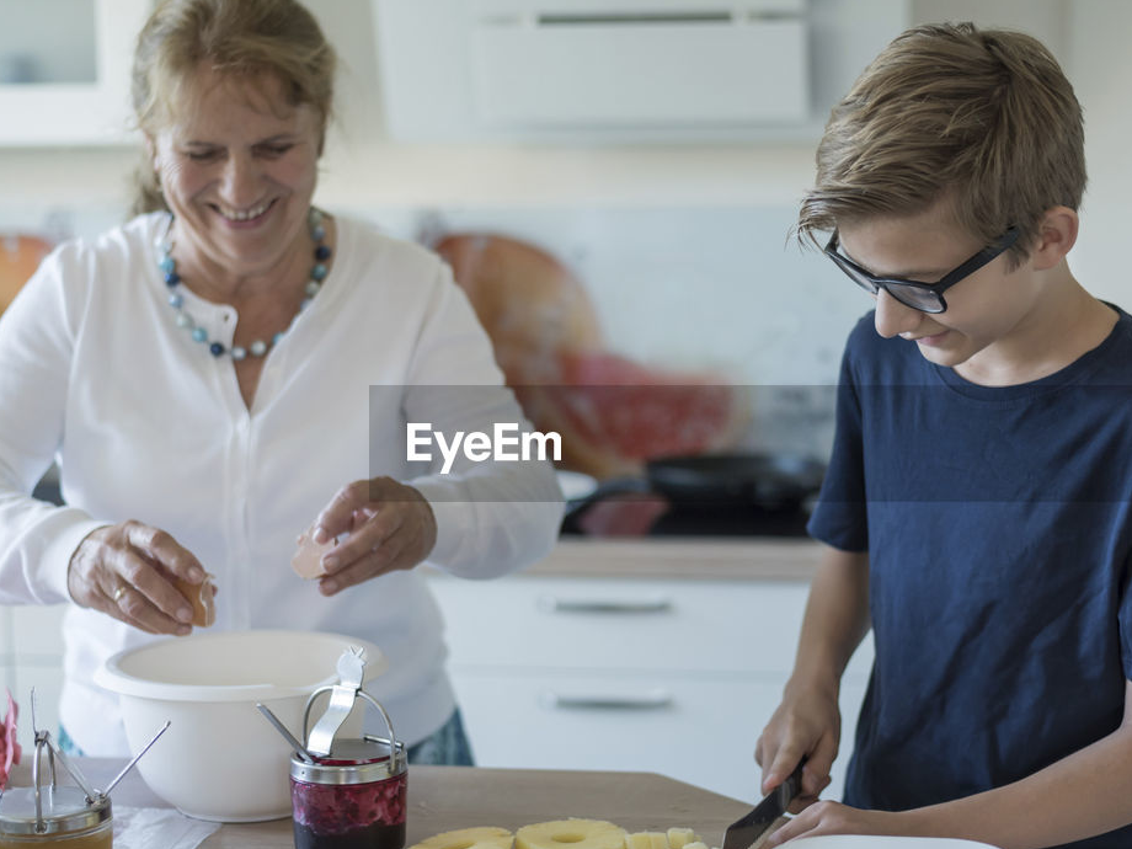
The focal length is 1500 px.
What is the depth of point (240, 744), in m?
1.222
